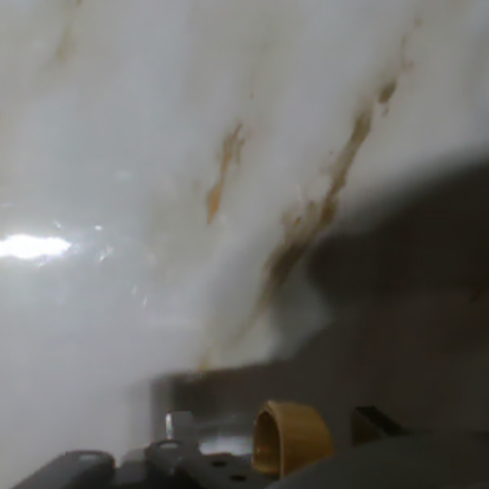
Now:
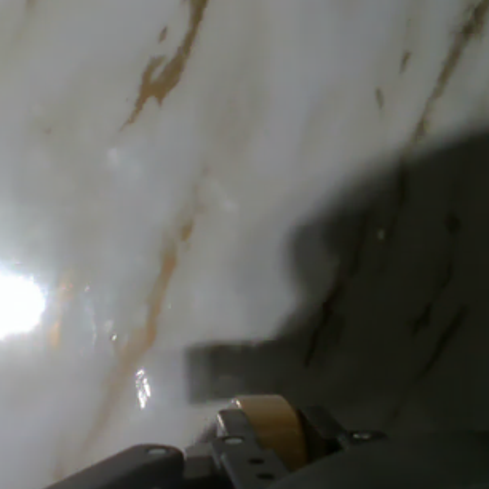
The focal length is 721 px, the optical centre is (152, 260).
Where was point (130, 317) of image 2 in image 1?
[308, 188]
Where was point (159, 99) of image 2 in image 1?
out of view
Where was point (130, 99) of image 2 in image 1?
out of view
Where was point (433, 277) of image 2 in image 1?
out of view
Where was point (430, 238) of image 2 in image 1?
out of view
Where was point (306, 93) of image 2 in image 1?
out of view
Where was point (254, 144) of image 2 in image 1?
out of view
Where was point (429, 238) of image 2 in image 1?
out of view
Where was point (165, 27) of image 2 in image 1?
out of view
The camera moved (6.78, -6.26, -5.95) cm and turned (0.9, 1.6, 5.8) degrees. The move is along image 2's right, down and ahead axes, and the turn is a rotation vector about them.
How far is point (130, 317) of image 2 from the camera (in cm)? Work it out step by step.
Match in image 1: (308, 188)
Lens distortion: small
With the camera's turn undone = (308, 188) rotated by (-0.9, -1.6, -5.8) degrees = (279, 186)
Shift in x = 279 − 130 = 149 px
Pixels from centre = 279 − 152 = 127 px
Depth = (focal length × move right − pixels from centre × move ahead) / shift = (721 × 6.78 − 127 × (-5.95)) / 149 = (4888.38 − (-755.65)) / 149 = 5644.03 / 149 = 37.9 cm
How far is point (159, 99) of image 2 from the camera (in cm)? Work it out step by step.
Match in image 1: out of view, so can't triangulate
Depth ≈ 38.0 cm
